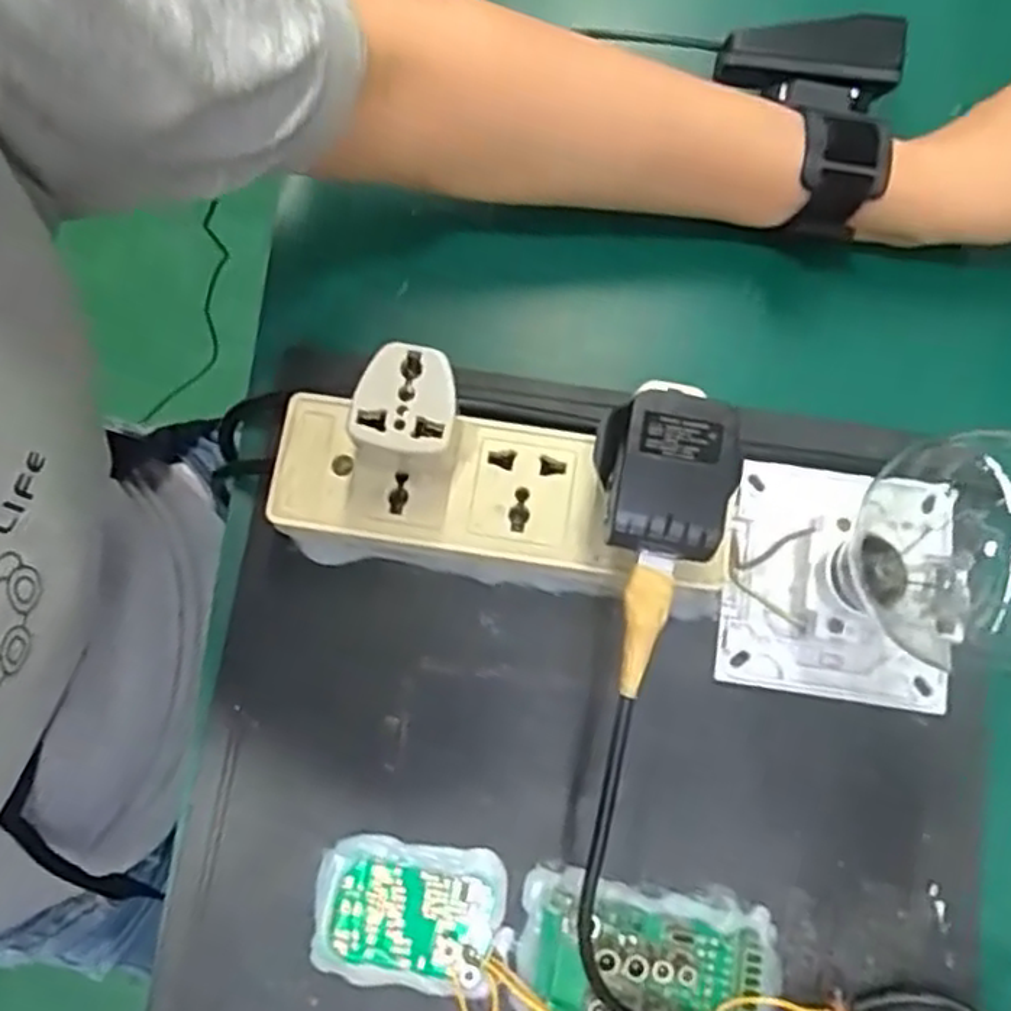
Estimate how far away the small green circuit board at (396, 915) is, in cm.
31.7
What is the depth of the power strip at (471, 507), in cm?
33.5
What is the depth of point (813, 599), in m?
0.312
